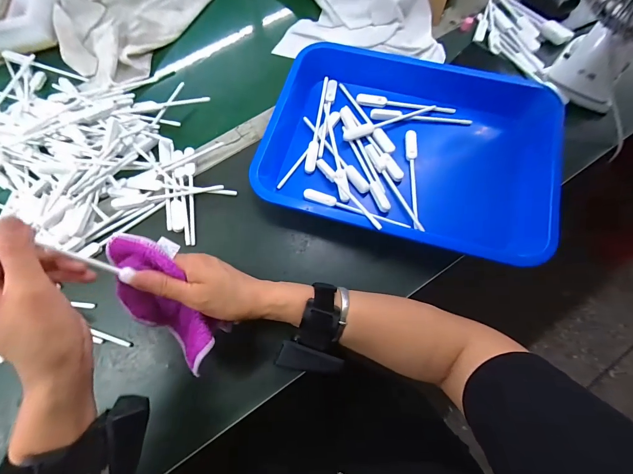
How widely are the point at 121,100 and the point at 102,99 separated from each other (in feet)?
0.090

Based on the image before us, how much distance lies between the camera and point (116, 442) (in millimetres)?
261

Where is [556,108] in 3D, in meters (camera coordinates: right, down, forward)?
(0.312, -0.167, 0.409)

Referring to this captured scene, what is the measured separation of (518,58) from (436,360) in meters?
0.472

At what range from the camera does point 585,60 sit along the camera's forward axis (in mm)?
440

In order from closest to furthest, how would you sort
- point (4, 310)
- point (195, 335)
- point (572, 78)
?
point (4, 310)
point (195, 335)
point (572, 78)

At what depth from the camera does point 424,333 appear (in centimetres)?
32.3

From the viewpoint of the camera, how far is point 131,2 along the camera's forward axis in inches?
21.36

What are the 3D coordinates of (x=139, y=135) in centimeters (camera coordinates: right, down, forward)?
(-25.5, -14.6, 44.4)

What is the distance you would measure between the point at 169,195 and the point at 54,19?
1.240 ft

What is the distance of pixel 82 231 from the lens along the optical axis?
0.392 m

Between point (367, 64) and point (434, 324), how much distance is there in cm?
37.8

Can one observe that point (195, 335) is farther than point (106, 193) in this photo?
No

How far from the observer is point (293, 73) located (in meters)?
0.440

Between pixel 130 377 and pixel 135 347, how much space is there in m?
0.032

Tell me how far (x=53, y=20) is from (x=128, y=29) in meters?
0.107

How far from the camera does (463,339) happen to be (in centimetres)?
30.9

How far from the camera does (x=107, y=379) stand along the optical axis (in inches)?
14.00

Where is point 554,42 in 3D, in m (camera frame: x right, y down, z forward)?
(0.365, -0.300, 0.483)

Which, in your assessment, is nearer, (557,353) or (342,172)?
(342,172)

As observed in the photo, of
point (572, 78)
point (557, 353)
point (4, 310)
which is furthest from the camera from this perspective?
point (557, 353)

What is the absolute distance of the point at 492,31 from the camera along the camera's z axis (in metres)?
0.495

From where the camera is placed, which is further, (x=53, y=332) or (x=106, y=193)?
(x=106, y=193)
